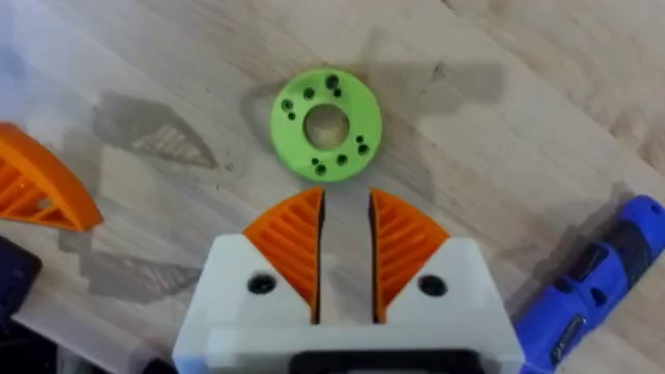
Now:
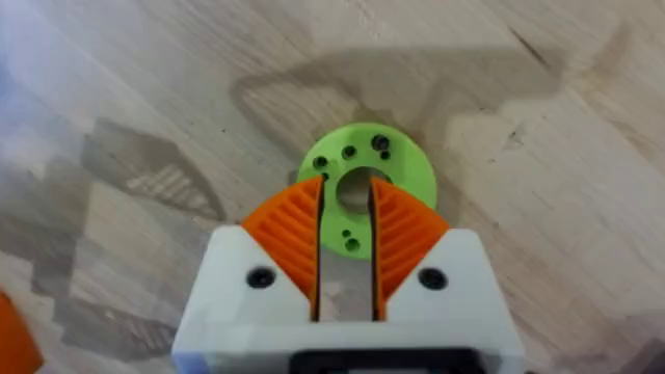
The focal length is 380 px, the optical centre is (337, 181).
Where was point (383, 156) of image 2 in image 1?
[336, 93]
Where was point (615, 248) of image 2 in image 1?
[530, 153]
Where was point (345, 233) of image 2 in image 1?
[314, 161]
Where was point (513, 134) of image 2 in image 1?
[437, 68]
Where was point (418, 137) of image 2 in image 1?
[362, 76]
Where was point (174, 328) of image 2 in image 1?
[183, 266]
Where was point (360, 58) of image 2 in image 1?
[309, 20]
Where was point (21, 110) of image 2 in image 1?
[38, 92]
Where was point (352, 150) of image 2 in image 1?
[311, 91]
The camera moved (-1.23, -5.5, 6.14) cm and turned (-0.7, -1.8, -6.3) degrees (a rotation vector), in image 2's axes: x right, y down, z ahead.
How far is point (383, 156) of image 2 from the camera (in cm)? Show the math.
Same point in image 1: (336, 93)
Lens distortion: small
With the camera's turn undone = (336, 93) rotated by (0.7, 1.8, 6.3) degrees = (358, 89)
Parallax in y = 89 - 156 = -67 px
Pixels from centre = 89 - 181 = -92 px
Depth = (focal length * move down - pixels from centre * move ahead) / parallax = (380 * (-5.5) - (-92) * 6.14) / (-67) = (-2090 - (-564.88)) / (-67) = -1525.12 / (-67) = 22.8 cm
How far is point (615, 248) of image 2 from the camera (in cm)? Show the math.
Same point in image 1: (530, 153)
Lens distortion: small
With the camera's turn undone = (530, 153) rotated by (0.7, 1.8, 6.3) degrees = (548, 170)
Parallax in y = 170 - 248 = -78 px
Pixels from centre = 170 - 181 = -11 px
Depth = (focal length * move down - pixels from centre * move ahead) / parallax = (380 * (-5.5) - (-11) * 6.14) / (-78) = (-2090 - (-67.54)) / (-78) = -2022.46 / (-78) = 25.9 cm
